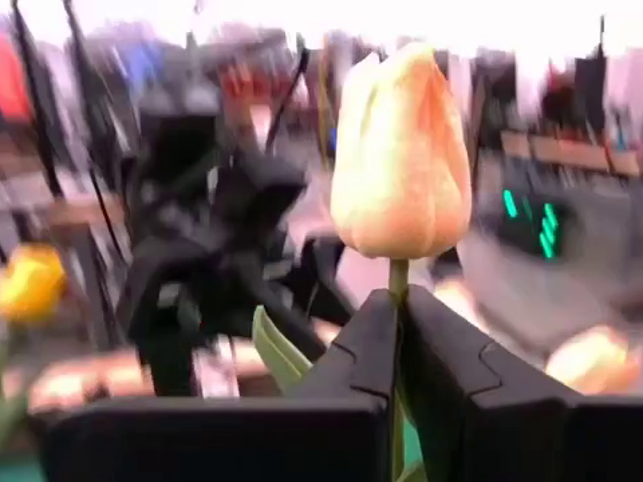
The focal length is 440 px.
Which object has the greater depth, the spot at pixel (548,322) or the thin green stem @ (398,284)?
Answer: the spot at pixel (548,322)
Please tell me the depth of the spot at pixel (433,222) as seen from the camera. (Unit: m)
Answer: 0.092 m
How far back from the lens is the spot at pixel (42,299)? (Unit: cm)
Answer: 31.3 cm
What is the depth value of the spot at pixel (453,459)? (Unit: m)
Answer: 0.065 m
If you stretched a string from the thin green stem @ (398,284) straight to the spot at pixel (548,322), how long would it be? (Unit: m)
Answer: 2.716 m
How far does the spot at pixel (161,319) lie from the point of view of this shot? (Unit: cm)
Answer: 25.0 cm
